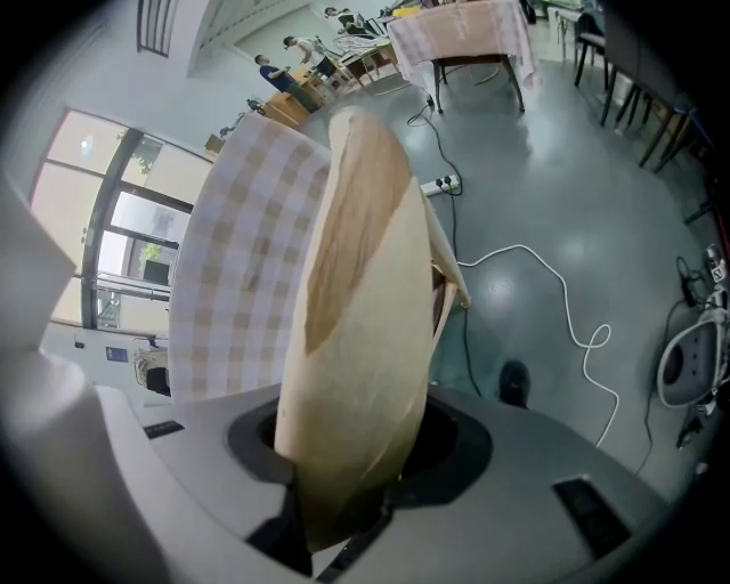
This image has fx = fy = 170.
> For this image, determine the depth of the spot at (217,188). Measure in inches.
Depth: 7.8 inches.
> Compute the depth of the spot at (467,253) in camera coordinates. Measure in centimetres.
It's roughly 62.3 centimetres from the lens.
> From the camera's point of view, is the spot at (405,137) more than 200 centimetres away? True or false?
False.
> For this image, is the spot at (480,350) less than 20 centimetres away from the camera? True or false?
False.
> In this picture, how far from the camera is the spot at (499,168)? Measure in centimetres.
Somewhere near 55.8 centimetres.
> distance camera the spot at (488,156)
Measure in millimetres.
586 millimetres.
